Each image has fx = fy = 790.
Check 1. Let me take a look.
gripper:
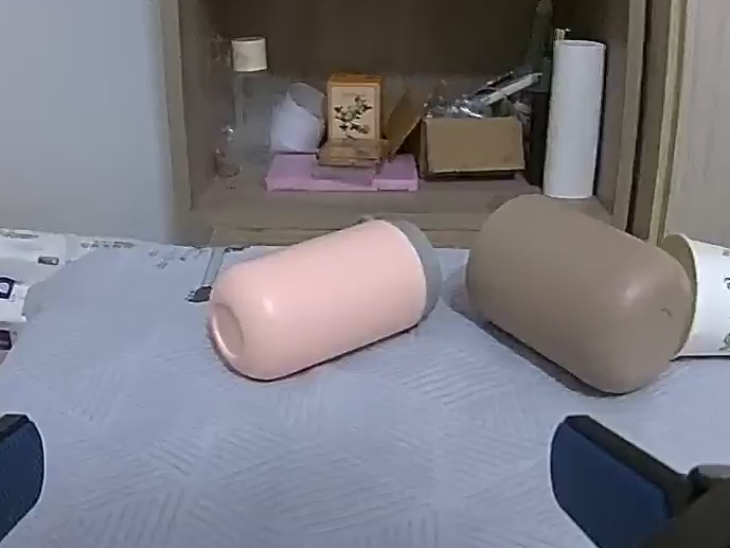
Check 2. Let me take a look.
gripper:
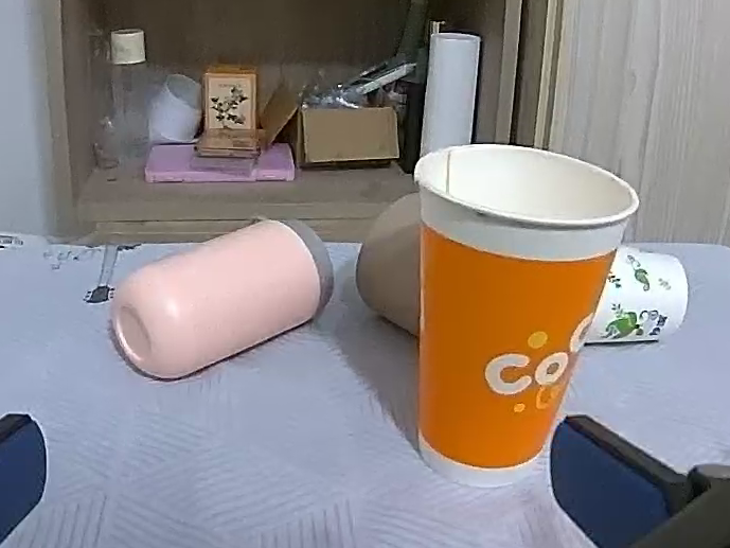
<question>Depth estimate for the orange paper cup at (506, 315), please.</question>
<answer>approx. 11.5 in</answer>
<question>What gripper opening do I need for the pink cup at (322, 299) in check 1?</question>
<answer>approx. 2.4 in</answer>
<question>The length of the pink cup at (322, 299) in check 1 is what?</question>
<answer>approx. 4.9 in</answer>
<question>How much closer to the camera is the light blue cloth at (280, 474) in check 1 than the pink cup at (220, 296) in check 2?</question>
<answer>3.1 in</answer>
